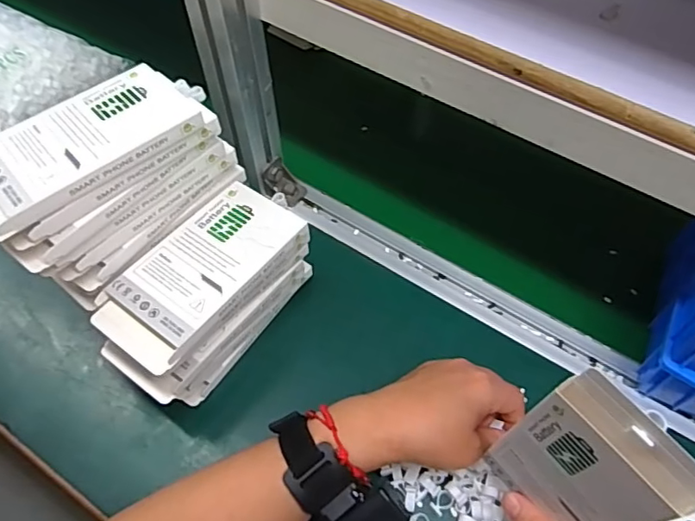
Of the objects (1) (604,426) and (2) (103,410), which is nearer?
(1) (604,426)

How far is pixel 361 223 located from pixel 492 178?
20.1 cm

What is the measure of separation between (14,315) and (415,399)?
0.36 meters

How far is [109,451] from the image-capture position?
425 millimetres

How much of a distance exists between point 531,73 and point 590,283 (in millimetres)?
293

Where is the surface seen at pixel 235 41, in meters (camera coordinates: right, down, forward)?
(-0.086, -0.170, 0.432)

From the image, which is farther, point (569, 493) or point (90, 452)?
point (90, 452)

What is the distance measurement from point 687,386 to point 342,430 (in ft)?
0.91

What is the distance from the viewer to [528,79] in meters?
0.34

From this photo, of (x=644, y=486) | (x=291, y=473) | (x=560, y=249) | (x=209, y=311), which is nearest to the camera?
(x=644, y=486)

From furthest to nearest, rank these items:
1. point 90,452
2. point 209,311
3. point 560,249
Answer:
point 560,249
point 90,452
point 209,311

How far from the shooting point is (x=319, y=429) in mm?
354

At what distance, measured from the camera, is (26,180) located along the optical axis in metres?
0.35

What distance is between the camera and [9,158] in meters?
0.36

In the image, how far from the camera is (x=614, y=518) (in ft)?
0.93

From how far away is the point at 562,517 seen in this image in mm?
327

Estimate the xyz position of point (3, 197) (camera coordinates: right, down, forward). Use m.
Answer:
(-0.205, -0.037, 0.340)

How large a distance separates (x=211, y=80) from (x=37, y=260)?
0.678 feet

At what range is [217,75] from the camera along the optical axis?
46.5 centimetres

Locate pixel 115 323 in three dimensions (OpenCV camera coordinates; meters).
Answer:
(-0.164, 0.044, 0.398)

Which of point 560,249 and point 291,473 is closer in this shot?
point 291,473

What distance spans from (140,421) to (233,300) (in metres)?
0.14

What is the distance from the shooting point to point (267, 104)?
0.51 metres
